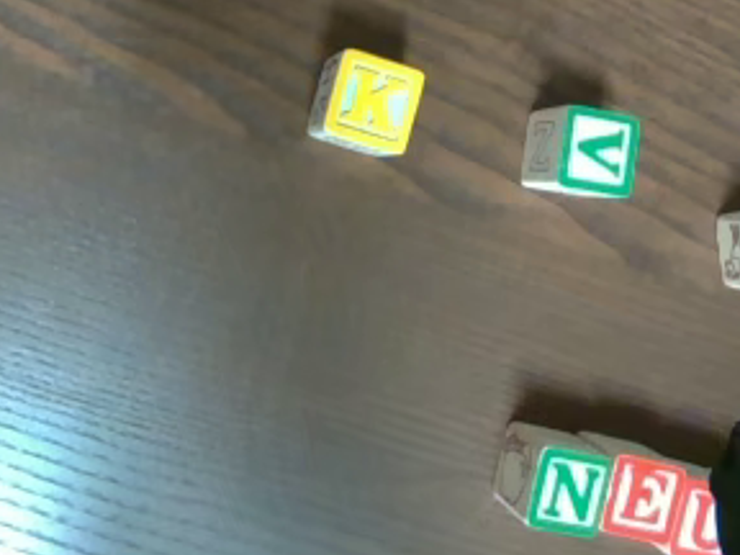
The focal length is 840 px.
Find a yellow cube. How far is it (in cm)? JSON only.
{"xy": [366, 98], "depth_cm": 28.8}
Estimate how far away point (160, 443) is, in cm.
30.3
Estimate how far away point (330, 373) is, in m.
0.316
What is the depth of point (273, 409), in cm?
31.2
